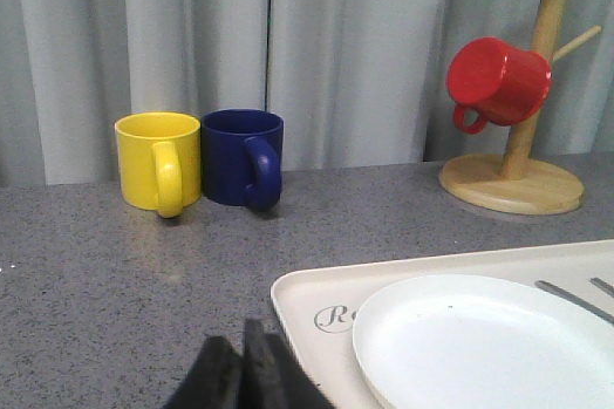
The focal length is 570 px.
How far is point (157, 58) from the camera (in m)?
0.613
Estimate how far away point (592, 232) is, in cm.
56.1
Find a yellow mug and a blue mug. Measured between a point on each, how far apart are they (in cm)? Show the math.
Yellow mug: at (157, 142), depth ≈ 56.3 cm
Blue mug: at (240, 140), depth ≈ 57.2 cm
Difference across the image ≈ 8.2 cm
Depth difference = 57.2 - 56.3 = 0.9 cm
Straight-line distance = sqrt(difference across the image^2 + depth difference^2) = sqrt(8.2^2 + 0.9^2) = 8.2 cm
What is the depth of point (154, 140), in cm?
56.2
